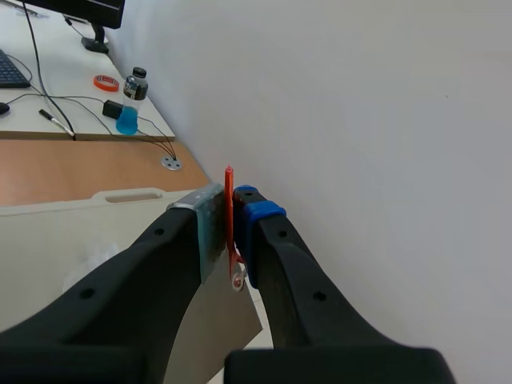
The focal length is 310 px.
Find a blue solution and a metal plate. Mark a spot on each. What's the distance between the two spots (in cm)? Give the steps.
Blue solution: pixel (126, 126), depth ≈ 104.8 cm
Metal plate: pixel (171, 164), depth ≈ 105.1 cm
Offset across the image ≈ 19.9 cm
Depth offset = 105.1 - 104.8 = 0.3 cm
Total distance = √(offset across the image² + depth offset²) = √(19.9² + 0.3²) = 19.9 cm
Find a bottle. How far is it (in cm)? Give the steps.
Location: (136, 84)
Opposite edges: (126, 133), (139, 67)
Span in pixels = √((139 - 126)² + (133 - 67)²) = 67 px
Physical span ≈ 22.5 cm
Depth = focal length · physical span / span in pixels = 310 · 22.5 / 67 = 104.1 cm
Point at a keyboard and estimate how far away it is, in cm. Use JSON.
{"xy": [17, 79], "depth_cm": 98.2}
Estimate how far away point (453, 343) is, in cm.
58.1
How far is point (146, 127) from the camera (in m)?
1.131
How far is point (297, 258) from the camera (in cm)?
7.7
